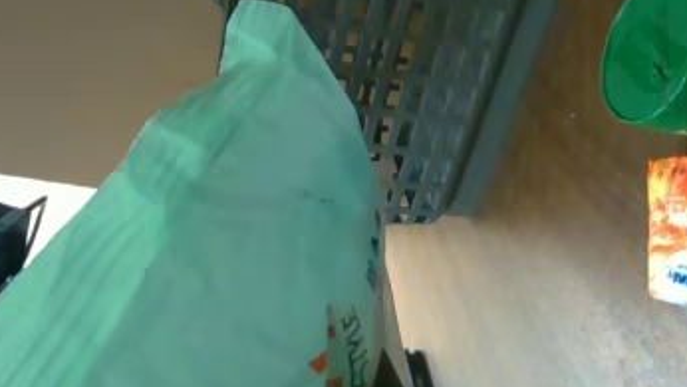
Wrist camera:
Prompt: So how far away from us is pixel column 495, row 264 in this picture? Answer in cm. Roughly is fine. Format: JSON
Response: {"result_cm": 60}

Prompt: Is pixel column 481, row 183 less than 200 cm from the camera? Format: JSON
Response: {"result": true}

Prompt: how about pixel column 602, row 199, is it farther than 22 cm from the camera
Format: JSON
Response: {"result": true}

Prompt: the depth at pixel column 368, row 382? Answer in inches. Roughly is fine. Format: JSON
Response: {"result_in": 3}

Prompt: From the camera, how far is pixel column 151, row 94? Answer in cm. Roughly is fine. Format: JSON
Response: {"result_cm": 95}

